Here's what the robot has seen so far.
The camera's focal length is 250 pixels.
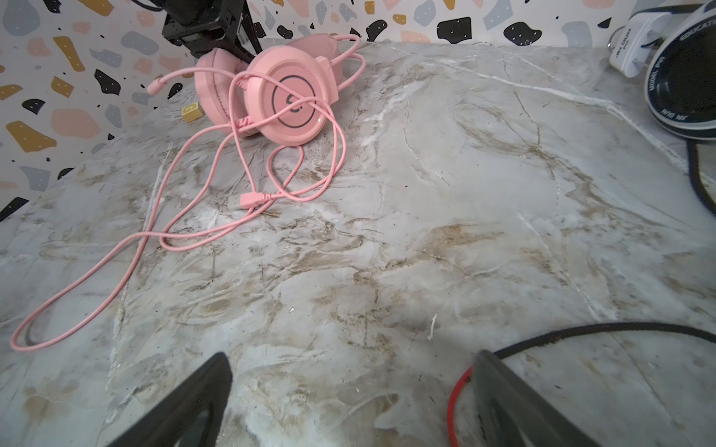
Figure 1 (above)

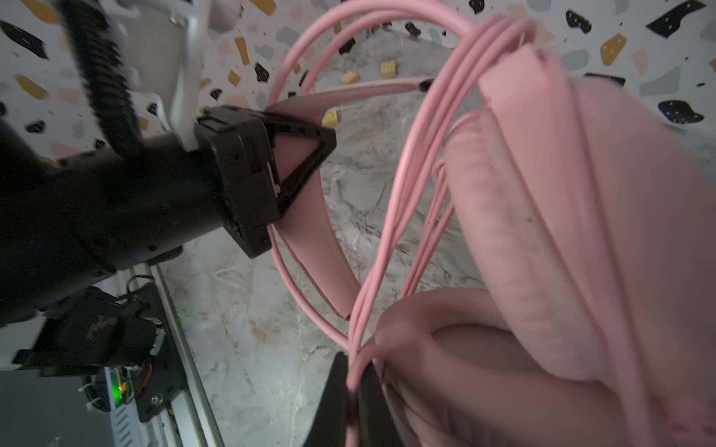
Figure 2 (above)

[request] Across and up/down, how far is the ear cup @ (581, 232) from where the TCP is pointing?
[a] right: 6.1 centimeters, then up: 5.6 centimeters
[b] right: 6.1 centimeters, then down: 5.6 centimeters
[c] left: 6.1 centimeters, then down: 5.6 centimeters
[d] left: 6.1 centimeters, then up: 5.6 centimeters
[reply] [a]
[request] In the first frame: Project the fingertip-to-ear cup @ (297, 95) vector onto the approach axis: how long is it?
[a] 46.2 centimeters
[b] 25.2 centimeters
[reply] [b]
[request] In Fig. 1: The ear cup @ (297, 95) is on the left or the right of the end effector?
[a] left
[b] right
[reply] [a]
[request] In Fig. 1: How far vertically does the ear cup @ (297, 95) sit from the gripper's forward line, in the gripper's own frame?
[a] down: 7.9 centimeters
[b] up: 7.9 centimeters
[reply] [b]
